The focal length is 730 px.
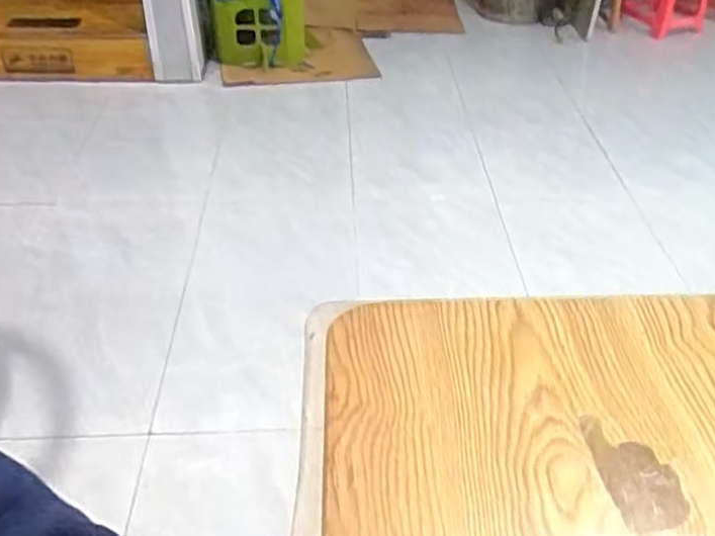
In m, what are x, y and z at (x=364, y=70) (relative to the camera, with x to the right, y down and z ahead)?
(0.026, -0.697, 2.590)

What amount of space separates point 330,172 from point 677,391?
1.69 meters

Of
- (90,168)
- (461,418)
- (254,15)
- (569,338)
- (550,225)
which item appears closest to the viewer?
(461,418)

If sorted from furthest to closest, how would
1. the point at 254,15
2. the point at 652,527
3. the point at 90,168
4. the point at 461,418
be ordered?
the point at 254,15 > the point at 90,168 > the point at 461,418 > the point at 652,527

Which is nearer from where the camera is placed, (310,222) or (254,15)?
(310,222)

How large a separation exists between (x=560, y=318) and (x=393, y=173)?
178.7 centimetres

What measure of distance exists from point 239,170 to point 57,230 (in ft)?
1.83

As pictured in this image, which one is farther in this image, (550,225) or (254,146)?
(254,146)

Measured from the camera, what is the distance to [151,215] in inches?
81.06

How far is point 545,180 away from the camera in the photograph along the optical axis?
2.00 m

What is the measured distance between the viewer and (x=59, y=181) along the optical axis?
213.4cm

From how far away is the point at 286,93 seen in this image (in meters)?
2.57

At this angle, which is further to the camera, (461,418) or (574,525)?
(461,418)

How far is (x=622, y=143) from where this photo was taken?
2.35 metres

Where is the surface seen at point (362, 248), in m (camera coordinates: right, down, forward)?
(0.013, -0.048, 1.785)

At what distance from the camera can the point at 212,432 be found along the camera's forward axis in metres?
1.39

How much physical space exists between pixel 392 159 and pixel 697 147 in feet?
3.40

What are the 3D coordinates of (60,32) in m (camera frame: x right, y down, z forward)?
(-1.026, -0.814, 2.606)

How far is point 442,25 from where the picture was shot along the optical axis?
2808 mm

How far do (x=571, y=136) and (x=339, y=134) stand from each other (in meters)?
0.75

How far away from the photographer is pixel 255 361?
155.4 cm

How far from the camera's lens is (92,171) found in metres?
2.14

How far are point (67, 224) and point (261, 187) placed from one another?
52.4 cm
